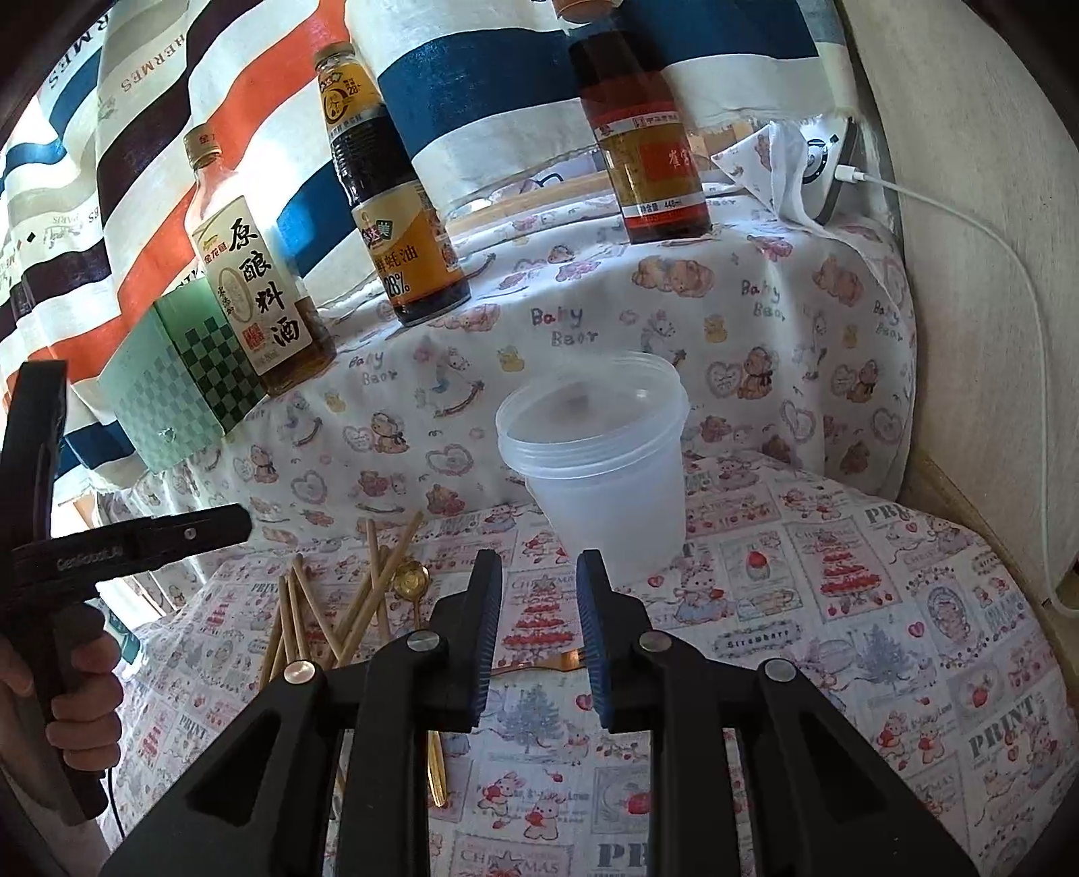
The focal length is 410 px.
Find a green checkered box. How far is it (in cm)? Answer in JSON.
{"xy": [189, 403], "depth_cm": 25.3}
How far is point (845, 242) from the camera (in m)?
0.18
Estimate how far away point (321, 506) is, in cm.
32.7
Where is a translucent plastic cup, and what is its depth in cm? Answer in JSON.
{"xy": [620, 446], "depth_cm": 16.9}
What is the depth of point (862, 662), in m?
0.13
